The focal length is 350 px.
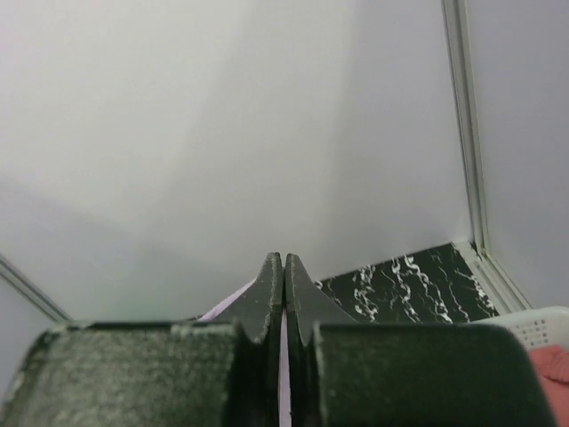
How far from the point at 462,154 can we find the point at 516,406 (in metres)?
0.841

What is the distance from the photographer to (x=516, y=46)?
0.508 metres

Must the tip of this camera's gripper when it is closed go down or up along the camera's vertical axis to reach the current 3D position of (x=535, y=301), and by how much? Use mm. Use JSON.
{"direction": "down", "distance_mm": 151}

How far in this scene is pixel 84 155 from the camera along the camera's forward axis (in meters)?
0.756

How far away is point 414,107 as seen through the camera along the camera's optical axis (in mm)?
714

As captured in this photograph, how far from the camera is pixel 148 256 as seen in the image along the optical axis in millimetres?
922

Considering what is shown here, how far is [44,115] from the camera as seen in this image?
70.4 centimetres

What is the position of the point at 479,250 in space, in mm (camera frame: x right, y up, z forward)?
(486, -84, 877)

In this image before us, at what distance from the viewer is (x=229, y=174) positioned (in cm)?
79.3

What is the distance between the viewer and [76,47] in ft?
2.085

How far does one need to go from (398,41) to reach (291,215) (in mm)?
437

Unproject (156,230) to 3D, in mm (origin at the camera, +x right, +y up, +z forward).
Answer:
(-330, -34, 875)

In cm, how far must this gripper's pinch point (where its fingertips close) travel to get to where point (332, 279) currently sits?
84.3

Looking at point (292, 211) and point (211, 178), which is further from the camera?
point (292, 211)

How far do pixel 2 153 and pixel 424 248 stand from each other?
1.027 meters

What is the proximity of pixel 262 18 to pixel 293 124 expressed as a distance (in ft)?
0.675

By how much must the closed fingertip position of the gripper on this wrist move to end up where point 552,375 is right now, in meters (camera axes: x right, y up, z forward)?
(0.403, -0.221, 0.373)

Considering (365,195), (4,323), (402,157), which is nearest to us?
(402,157)

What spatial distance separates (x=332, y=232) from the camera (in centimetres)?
89.0

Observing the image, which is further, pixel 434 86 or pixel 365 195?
pixel 365 195

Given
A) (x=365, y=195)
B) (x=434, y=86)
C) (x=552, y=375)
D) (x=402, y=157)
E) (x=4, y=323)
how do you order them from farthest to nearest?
1. (x=4, y=323)
2. (x=365, y=195)
3. (x=402, y=157)
4. (x=434, y=86)
5. (x=552, y=375)

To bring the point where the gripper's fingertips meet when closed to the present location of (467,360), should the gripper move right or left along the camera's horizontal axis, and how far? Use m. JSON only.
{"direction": "right", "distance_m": 0.018}

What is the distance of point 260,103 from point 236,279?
496mm

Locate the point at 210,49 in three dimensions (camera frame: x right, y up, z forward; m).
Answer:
(-0.145, 0.313, 0.645)

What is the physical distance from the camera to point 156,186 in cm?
80.5

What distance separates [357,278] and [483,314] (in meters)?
0.309
